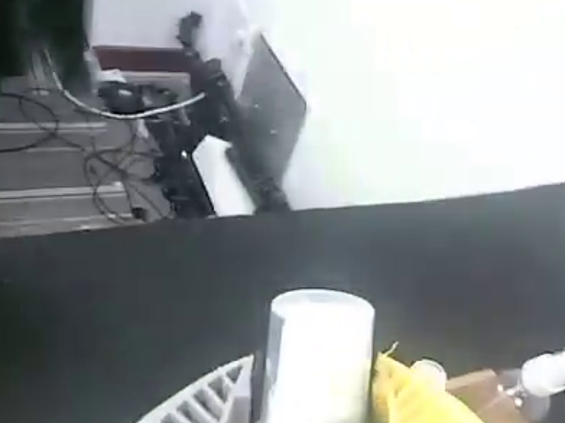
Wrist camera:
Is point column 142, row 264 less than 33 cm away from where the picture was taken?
No
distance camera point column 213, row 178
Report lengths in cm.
158.5
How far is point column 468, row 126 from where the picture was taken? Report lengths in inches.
35.1
